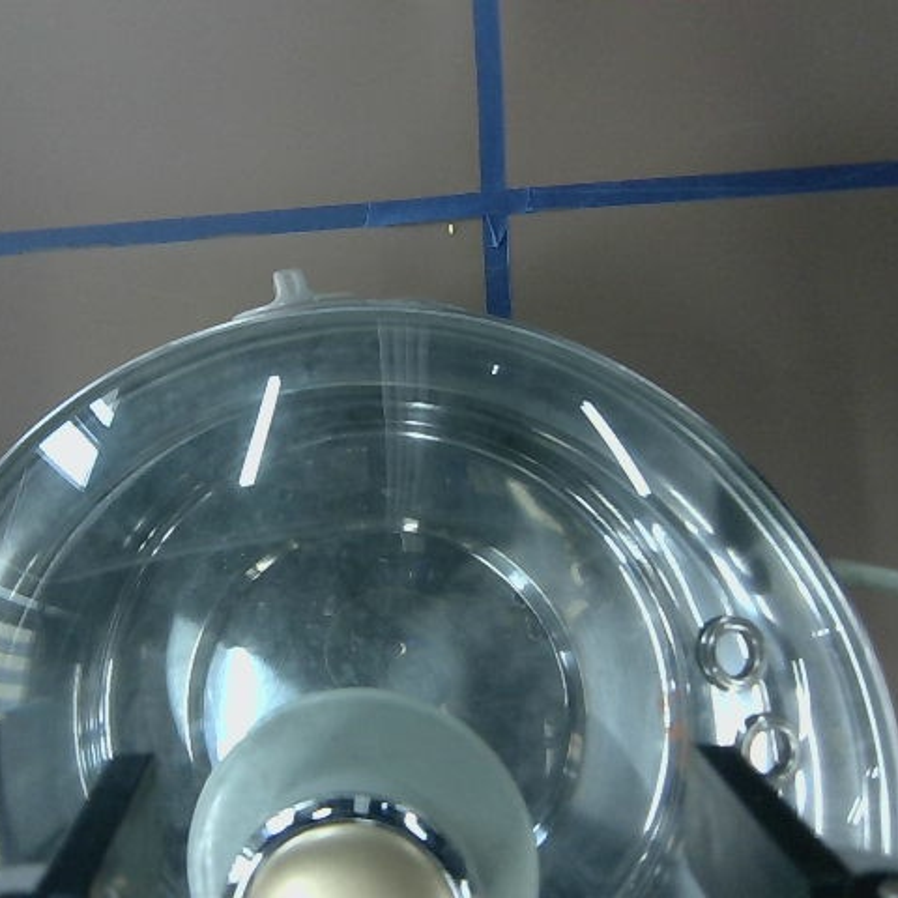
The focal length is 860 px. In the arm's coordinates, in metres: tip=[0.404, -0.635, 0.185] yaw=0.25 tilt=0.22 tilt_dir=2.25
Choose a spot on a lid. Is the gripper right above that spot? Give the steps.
Lid: pixel (335, 552)
Where the gripper would land: (416, 759)
Gap right in the picture ~ -0.028 m
Gap up in the picture ~ 0.038 m
Picture right, in the arm's axes = (cos(yaw), sin(yaw)) = (cos(0.25), sin(0.25)) = (0.969, 0.247)
Picture up, in the arm's axes = (-sin(yaw), cos(yaw)) = (-0.247, 0.969)
Move = gap right * picture right + gap up * picture up = -0.028 * (0.969, 0.247) + 0.038 * (-0.247, 0.969) = (-0.037, 0.030) m
Target = tip + move = (0.404, -0.635) + (-0.037, 0.030) = (0.367, -0.605) m
Distance to move = sqrt((-0.037)**2 + 0.030**2) = 0.048 m
Lined up (within 0.02 m)? 0.048 >= 0.02, so no
